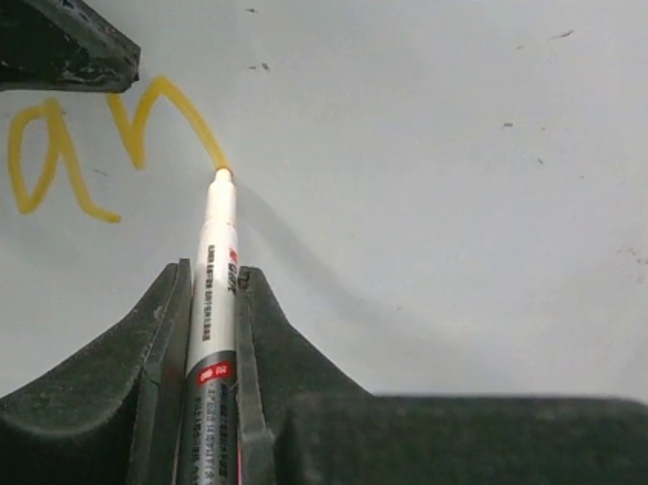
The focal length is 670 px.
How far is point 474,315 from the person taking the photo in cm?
23.0

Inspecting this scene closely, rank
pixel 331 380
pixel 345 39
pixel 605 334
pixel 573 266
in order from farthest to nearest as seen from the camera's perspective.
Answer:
pixel 605 334, pixel 573 266, pixel 345 39, pixel 331 380

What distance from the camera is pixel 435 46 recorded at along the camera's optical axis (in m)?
0.18

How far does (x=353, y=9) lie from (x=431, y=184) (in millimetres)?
57

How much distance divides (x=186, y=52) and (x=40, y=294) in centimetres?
8.6

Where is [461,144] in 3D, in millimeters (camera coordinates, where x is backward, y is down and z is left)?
(-193, -28, -38)

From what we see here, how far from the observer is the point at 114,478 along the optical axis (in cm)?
6.0

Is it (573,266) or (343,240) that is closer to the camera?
(343,240)

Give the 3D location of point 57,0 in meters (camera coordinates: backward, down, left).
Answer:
(-0.131, -0.051, 0.056)

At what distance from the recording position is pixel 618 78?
0.19 m

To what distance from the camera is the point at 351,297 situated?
0.701 ft

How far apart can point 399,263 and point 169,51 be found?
3.76 inches

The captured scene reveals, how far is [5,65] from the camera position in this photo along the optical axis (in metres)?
0.14

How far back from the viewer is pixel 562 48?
0.604 feet

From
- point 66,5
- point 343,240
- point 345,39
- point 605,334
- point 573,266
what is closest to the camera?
point 66,5

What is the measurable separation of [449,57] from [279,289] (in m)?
0.08

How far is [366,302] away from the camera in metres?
0.22

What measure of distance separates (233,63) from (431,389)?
0.14m

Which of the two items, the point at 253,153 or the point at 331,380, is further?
the point at 253,153

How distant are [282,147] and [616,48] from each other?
0.10 m

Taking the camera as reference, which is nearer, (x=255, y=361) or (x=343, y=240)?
(x=255, y=361)

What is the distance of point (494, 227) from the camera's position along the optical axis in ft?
0.69

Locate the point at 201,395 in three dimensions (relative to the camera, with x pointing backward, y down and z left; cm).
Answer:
(-10.8, 2.5, 2.0)
